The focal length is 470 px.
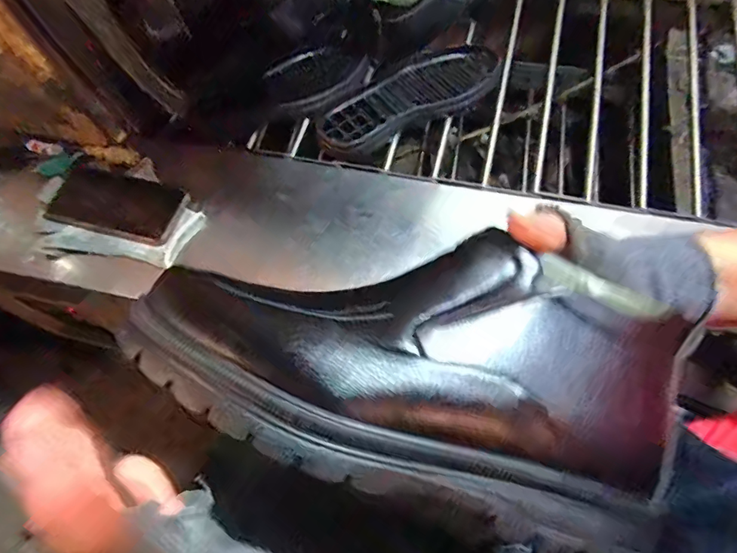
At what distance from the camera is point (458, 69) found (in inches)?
27.30

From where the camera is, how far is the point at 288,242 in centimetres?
54.9

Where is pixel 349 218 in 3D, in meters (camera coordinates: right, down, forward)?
(-0.022, -0.069, 0.560)

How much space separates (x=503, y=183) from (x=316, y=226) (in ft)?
2.685

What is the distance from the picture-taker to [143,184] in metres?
0.578

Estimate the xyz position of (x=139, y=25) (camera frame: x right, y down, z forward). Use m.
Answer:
(-0.288, -0.315, 0.592)

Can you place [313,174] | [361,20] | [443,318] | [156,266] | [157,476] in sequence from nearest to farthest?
[157,476]
[443,318]
[156,266]
[313,174]
[361,20]

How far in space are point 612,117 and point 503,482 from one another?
875mm

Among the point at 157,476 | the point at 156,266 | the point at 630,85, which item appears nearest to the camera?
the point at 157,476

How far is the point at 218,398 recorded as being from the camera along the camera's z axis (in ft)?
0.693

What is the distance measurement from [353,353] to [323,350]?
15 mm

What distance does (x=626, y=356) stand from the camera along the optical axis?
0.824 feet

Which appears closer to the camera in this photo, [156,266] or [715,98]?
[156,266]

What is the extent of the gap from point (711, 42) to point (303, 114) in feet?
2.221

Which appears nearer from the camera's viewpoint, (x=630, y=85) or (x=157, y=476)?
(x=157, y=476)

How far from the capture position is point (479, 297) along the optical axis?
24.5 cm

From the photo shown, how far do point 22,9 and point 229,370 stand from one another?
1.560 feet

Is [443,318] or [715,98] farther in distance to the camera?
[715,98]

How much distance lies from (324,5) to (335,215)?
34.7 centimetres

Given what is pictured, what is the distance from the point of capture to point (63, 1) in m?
0.503

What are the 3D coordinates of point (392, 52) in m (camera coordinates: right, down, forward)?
(0.035, -0.325, 0.682)

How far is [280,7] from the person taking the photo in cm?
68.6

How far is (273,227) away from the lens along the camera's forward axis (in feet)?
1.822
